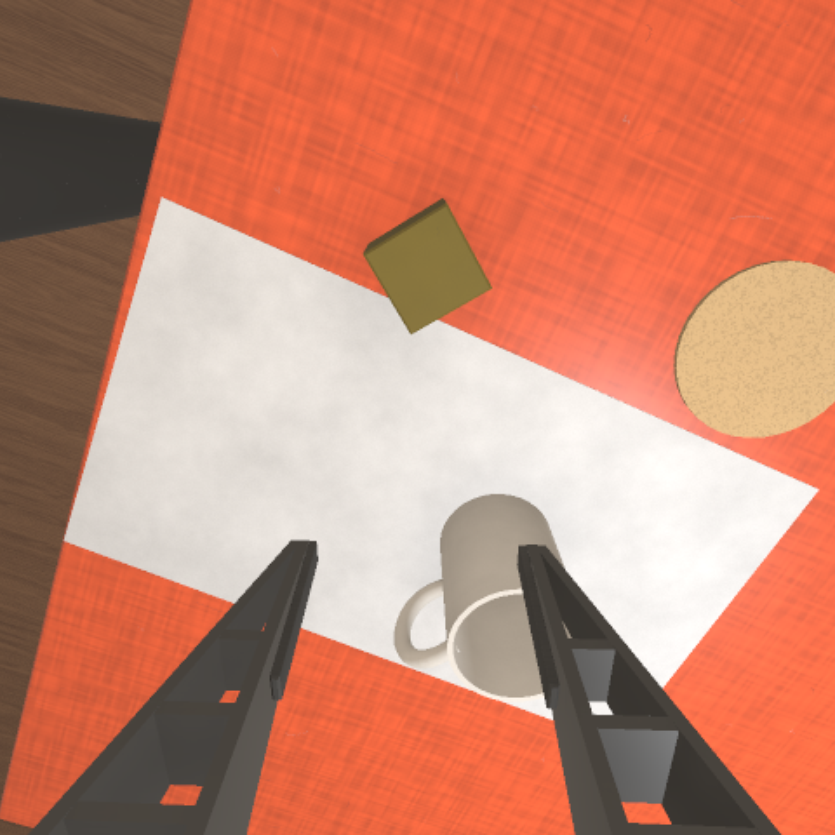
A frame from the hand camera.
The lateral shift required before the jaws line up with the cube located at x=427, y=267 is 0.1 cm right.
The lateral shift required before the jaws line up with the mug located at x=475, y=580 is 3.0 cm right.
The lateral shift required before the jaws line up with the coaster located at x=769, y=348 is 19.7 cm right.
The lateral shift required before the jaws line up with pixel x=407, y=100 is 1.0 cm left.
The lateral shift required before the jaws line up with pixel x=268, y=106 is 8.2 cm left.
The lateral shift required before the jaws line up with pixel x=449, y=233 is 1.2 cm right.
Counting only the direction the gripper points, pixel x=449, y=233 is ahead of the jaw tips by 21.3 cm.
The axial distance from the jaws to the coaster located at x=769, y=348 is 25.8 cm.
